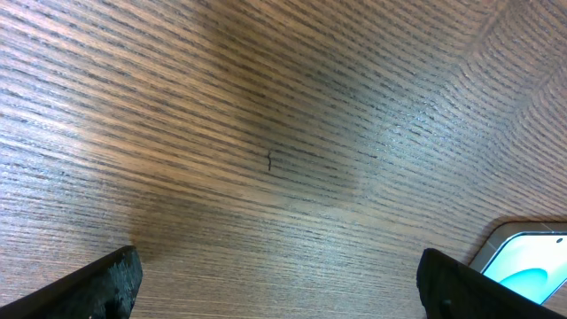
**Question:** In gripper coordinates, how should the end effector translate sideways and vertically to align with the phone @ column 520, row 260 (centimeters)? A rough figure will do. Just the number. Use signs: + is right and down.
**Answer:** 12, 4

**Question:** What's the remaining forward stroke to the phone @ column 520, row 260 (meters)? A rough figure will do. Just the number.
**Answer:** 0.04

